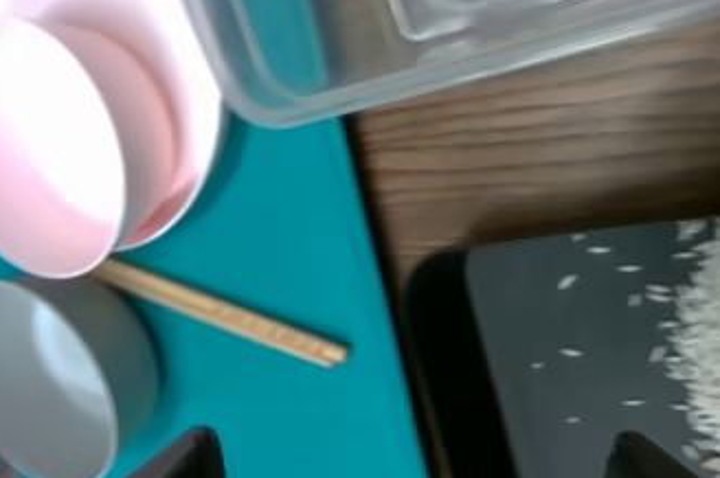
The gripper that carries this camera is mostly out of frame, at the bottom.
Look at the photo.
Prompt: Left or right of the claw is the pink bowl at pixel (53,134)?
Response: Confirmed: left.

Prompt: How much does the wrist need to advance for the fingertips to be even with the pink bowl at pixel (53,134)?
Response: Approximately 27.3 centimeters.

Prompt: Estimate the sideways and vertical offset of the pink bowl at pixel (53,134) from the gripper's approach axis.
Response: It's 18.5 centimeters to the left and 4.6 centimeters down in the gripper's frame.

